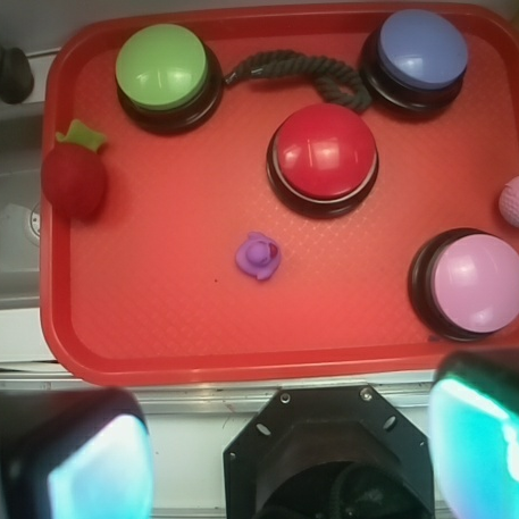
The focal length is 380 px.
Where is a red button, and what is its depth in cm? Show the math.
Location: (324, 152)
Opposite edges: (280, 172), (371, 131)
Apparent size = √((371 - 280)² + (172 - 131)²) = 100 px
Actual size ≈ 7.2 cm
Depth = focal length × actual size / apparent size = 380 × 7.2 / 100 = 27.4 cm
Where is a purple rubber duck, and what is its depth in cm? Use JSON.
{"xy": [258, 256], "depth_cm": 26.8}
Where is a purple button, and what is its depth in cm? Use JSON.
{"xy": [421, 52], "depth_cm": 26.4}
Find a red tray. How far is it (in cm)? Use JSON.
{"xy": [176, 331], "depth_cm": 28.4}
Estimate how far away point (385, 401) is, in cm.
26.1
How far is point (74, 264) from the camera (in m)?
0.287
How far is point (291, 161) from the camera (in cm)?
26.1
